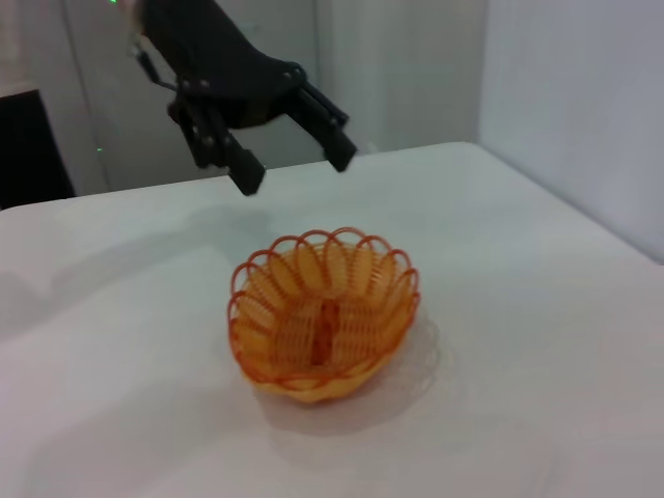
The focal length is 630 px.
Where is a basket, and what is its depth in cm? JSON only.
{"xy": [324, 305], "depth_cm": 52.8}
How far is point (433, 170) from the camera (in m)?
0.804
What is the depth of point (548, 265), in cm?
59.5
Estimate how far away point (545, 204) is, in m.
0.709
